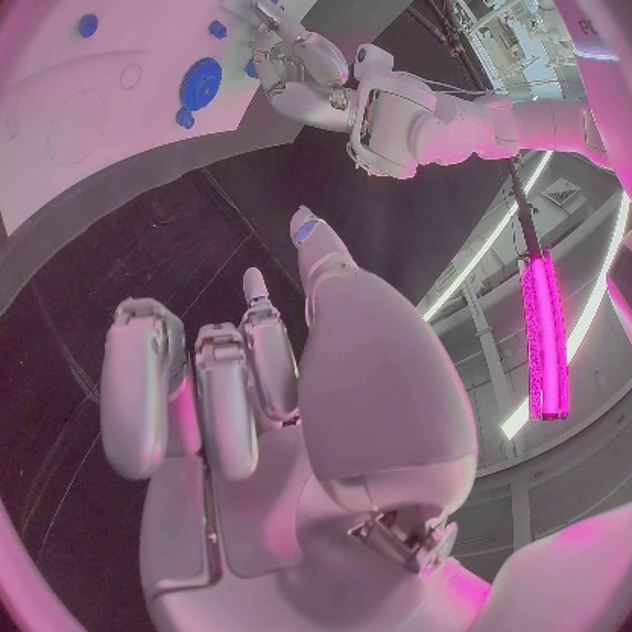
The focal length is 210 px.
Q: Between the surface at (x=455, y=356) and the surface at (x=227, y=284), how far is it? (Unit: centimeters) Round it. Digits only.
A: 291
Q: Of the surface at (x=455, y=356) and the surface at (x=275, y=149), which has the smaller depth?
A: surface at (x=275, y=149)
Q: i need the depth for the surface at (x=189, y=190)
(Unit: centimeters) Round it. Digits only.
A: 78
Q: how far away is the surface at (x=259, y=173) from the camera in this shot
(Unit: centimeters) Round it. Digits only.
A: 90
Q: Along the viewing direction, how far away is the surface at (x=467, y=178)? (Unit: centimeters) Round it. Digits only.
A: 97
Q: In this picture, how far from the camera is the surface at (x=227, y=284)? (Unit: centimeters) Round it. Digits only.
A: 87
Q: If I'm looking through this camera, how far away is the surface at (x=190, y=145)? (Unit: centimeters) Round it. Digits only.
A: 26
